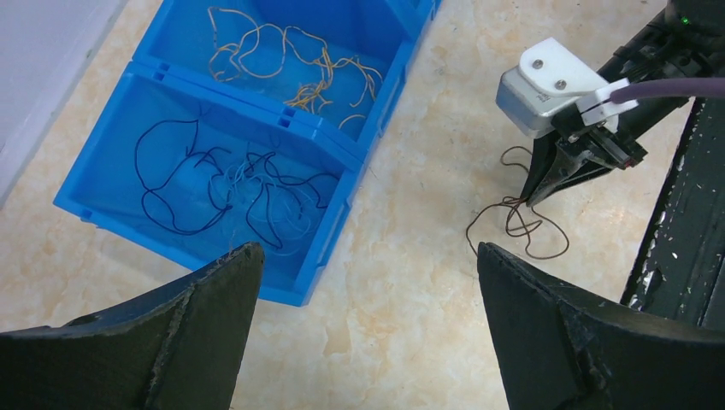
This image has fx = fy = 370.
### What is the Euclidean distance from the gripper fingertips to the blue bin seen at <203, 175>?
around 352 millimetres

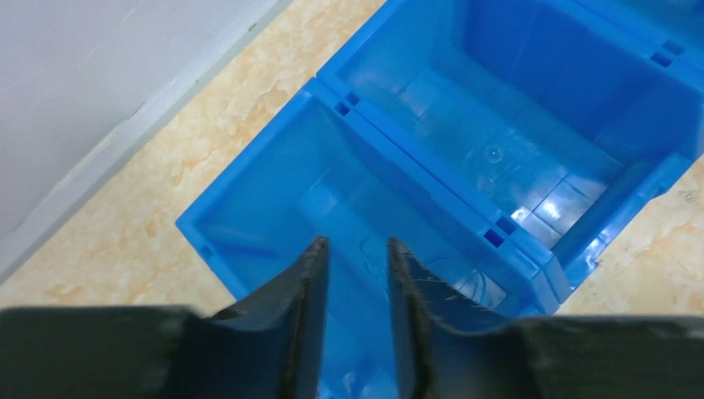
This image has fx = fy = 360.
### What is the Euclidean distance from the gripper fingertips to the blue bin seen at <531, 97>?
around 272 millimetres

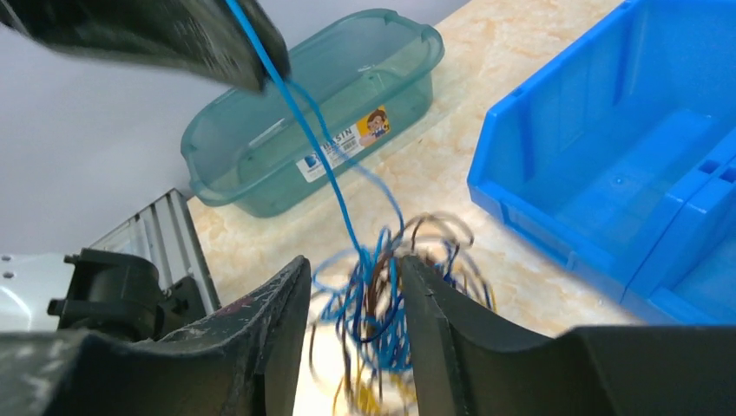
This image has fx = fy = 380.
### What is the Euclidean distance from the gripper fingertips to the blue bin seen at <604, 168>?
around 326 millimetres

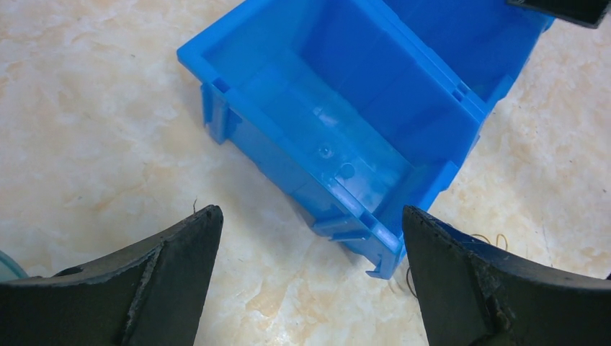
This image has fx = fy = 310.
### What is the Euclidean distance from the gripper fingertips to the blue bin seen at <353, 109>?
around 224 millimetres

